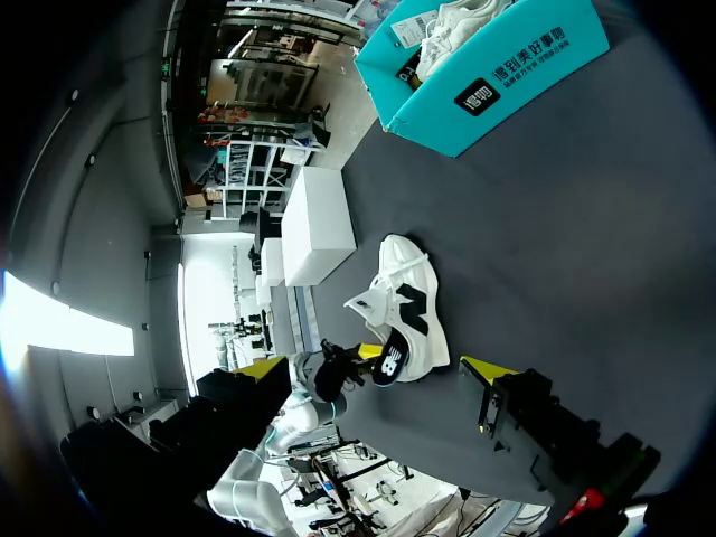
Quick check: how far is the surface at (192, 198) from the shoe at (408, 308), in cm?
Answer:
515.7
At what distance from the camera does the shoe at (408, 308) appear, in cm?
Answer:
40.4
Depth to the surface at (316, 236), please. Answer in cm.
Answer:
62.6
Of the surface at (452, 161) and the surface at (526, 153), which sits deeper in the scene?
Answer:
surface at (452, 161)
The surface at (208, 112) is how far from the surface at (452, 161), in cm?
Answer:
358.7
